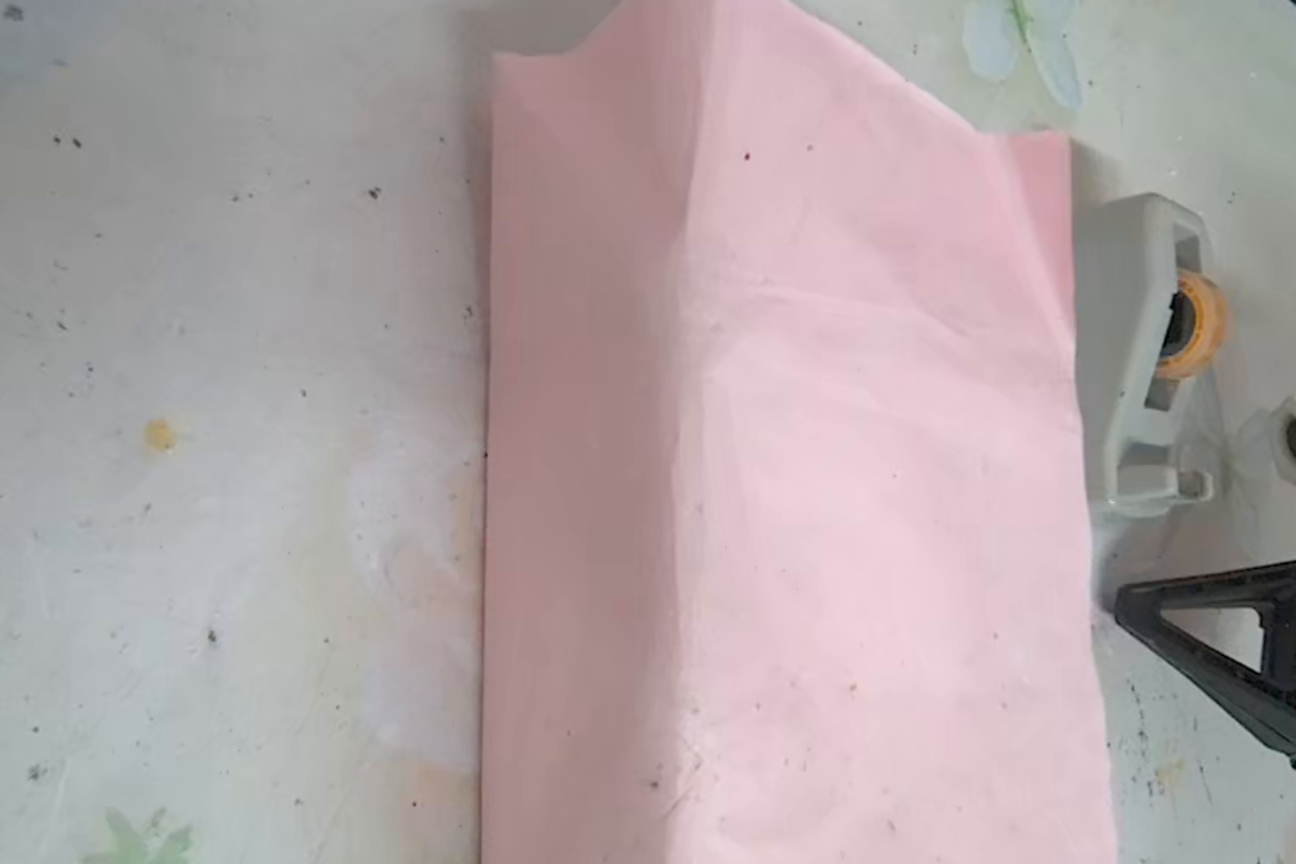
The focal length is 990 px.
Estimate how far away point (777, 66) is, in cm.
20.2
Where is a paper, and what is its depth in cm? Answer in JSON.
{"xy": [781, 575], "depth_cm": 19.0}
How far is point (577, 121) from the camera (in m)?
0.21
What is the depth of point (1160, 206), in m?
0.38
